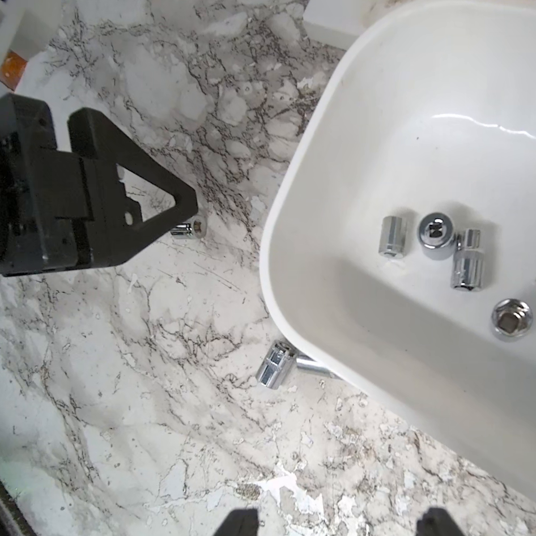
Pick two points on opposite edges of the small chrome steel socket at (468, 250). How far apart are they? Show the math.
Real span ≈ 3.2 cm
Edge pixels: (465, 290), (471, 228)
Span in the image = √((471 − 465)² + (290 − 228)²) = 62 px
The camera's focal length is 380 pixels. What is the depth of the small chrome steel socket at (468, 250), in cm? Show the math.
Distance from the camera = focal length × real span / span in the image = 380 × 3.2 / 62 = 19.6 cm
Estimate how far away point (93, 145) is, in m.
0.17
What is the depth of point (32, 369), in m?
0.34
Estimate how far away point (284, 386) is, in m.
0.25
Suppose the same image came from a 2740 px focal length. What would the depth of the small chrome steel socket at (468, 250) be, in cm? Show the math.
Distance from the camera = focal length × real span / span in the image = 2740 × 3.2 / 62 = 141.4 cm
